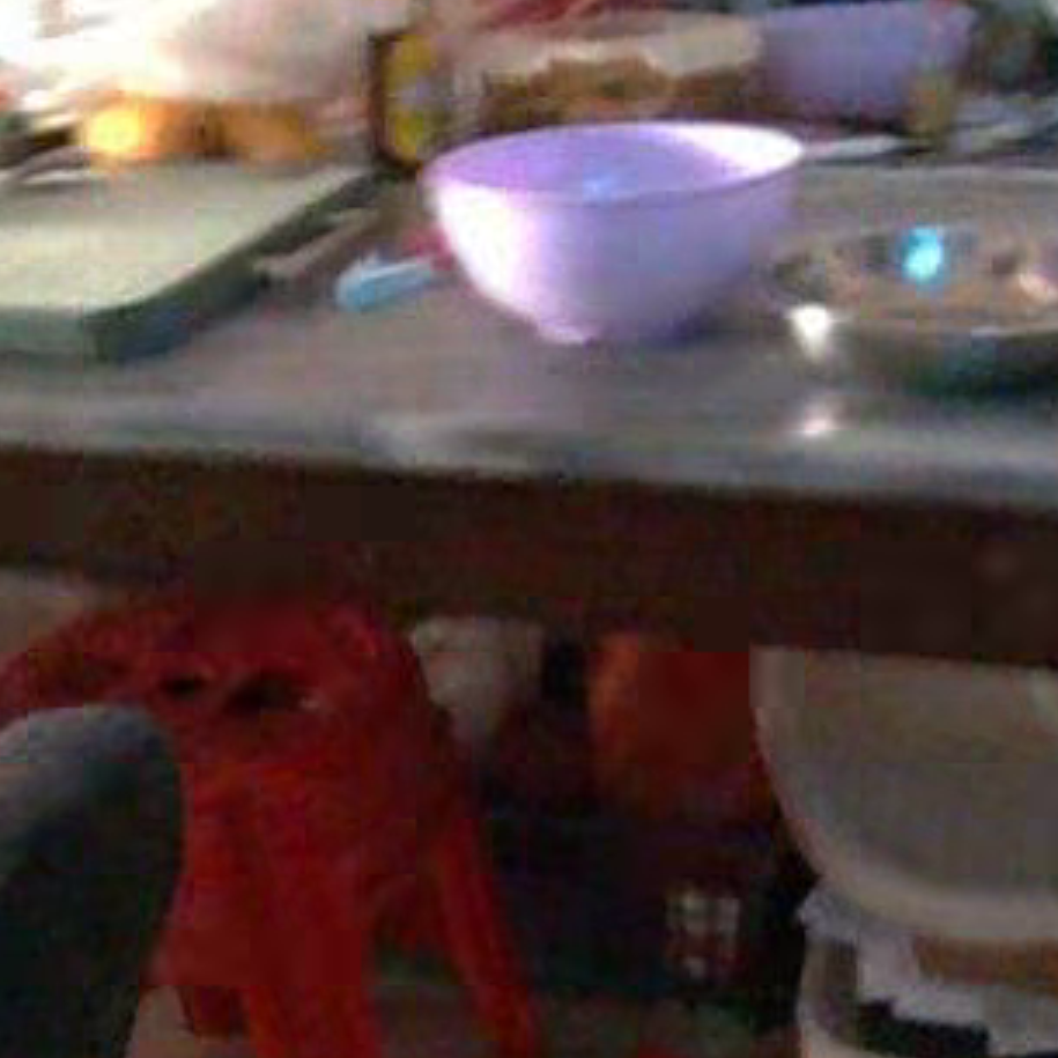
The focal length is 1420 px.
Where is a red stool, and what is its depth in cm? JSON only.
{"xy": [331, 796], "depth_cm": 72.9}
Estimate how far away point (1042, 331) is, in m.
0.443
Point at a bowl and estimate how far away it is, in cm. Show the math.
Position in the image: (601, 230)
Edges: (442, 232), (782, 232)
Size in the image = 782 − 442 = 340 px
Actual size ≈ 12.1 cm
Depth = focal length × actual size / size in the image = 1420 × 12.1 / 340 = 50.5 cm
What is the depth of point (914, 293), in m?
0.499
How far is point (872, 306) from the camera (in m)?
0.490
